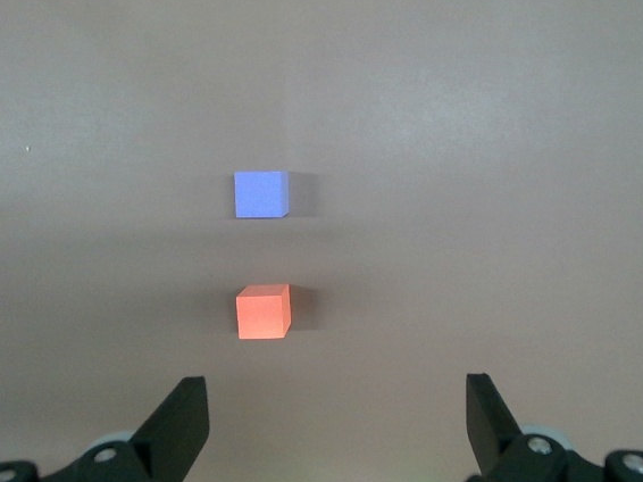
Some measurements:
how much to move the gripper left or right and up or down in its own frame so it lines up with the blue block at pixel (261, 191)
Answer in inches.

To line the gripper up with the blue block at pixel (261, 191) in its own frame, it should move 4.7 in left and 2.1 in up.

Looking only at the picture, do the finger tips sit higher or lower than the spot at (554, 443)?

In the picture, the finger tips appear higher than the spot at (554, 443).

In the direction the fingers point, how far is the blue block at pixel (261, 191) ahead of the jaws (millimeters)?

413 mm along the approach axis.

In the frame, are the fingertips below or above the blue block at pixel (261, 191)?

In the frame, the fingertips are below the blue block at pixel (261, 191).

